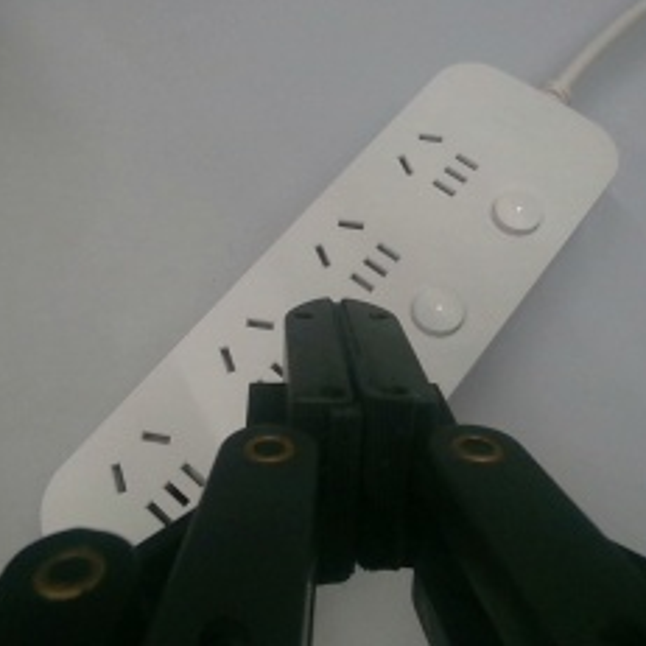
<question>Camera distance of the power strip, in inches?</question>
<answer>7.3</answer>
<question>Let's figure out how wide the round button at (440, 309) is. (in inches)</question>
<answer>0.6</answer>
<question>distance the round button at (440, 309) and the power strip at (432, 236)
(in inches)</question>
<answer>1.0</answer>
